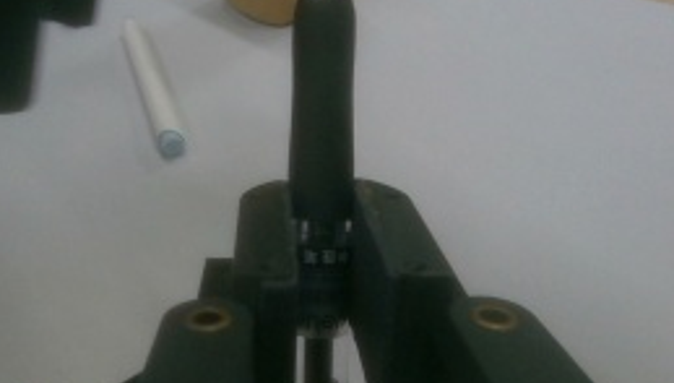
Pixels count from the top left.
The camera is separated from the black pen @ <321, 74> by 4 in.
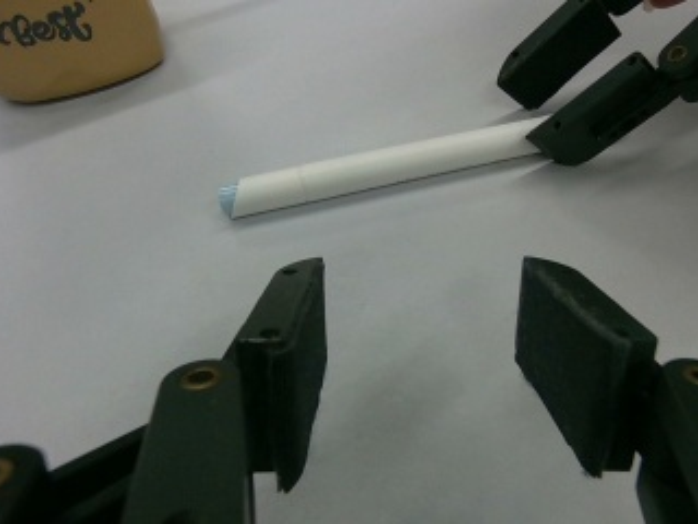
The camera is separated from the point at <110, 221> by 7 in.
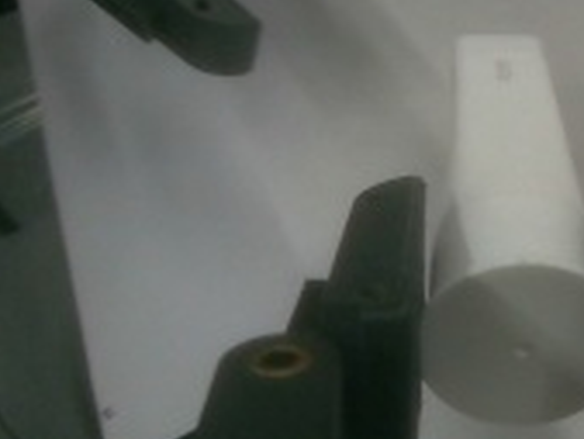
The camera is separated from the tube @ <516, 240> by 3 in.
